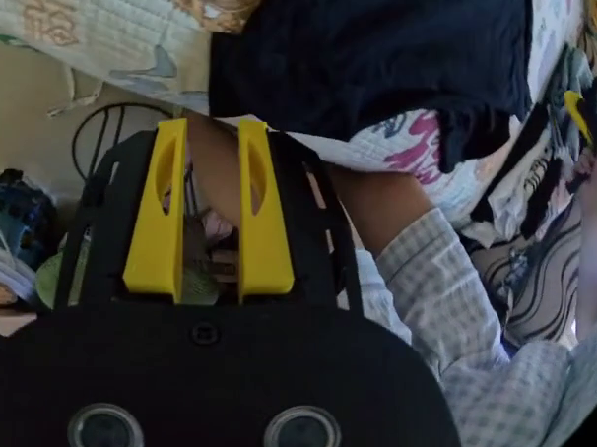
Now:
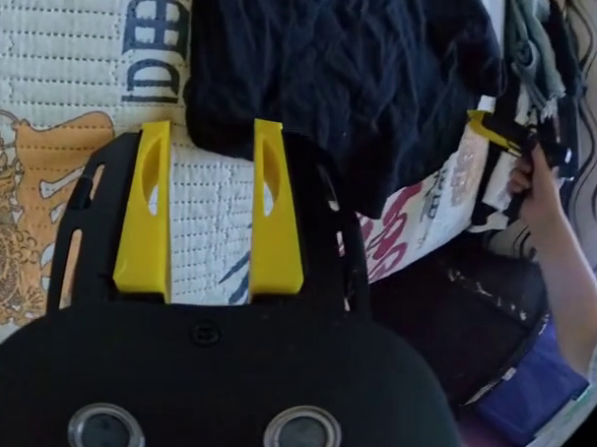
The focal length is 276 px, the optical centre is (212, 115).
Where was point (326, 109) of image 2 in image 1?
[450, 8]
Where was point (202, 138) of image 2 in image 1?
moved
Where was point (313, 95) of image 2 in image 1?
out of view
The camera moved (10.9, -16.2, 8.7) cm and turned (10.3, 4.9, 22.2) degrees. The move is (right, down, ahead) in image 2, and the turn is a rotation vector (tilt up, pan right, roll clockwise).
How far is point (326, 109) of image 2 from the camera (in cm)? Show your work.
Match in image 1: (450, 8)
Lens distortion: too large to triangulate
Depth ≈ 18.9 cm
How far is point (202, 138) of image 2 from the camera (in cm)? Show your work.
Match in image 1: it moved, so can't triangulate
Depth ≈ 15.7 cm
